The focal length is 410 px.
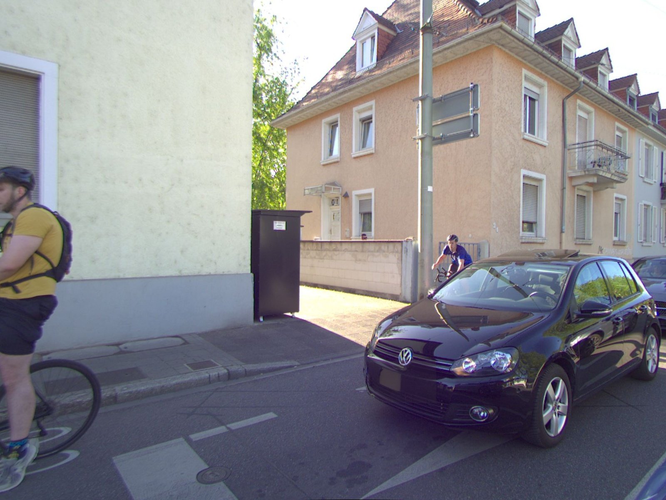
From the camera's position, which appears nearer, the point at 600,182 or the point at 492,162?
the point at 492,162

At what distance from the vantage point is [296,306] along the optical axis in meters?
8.91

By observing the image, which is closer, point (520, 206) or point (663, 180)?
point (520, 206)

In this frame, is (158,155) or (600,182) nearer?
(158,155)

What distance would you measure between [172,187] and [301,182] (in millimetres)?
13757

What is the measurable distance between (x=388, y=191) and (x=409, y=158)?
147 cm

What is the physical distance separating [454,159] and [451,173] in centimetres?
40

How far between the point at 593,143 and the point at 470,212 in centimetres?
810

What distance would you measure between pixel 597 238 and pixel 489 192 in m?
7.68

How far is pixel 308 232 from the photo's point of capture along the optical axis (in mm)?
19559

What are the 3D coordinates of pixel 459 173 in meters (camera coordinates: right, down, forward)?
(3.98, -2.29, 12.77)

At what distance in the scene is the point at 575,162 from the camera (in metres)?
15.2

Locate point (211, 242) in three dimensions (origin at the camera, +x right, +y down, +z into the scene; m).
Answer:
(-1.99, -0.12, 6.90)

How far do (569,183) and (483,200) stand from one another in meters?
5.27

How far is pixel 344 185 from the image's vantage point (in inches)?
685

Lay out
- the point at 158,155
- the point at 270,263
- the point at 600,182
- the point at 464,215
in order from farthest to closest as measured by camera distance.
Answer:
the point at 600,182 > the point at 464,215 > the point at 270,263 > the point at 158,155

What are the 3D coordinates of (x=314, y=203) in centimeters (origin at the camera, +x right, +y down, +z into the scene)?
(-85, -207, 1919)

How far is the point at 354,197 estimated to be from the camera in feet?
55.3

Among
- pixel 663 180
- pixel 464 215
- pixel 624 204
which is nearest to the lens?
pixel 464 215

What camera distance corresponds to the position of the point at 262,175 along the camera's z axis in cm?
2846

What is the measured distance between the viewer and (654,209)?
2142 centimetres

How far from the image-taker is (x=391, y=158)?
1511 cm

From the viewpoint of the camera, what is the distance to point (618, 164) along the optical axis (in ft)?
50.3
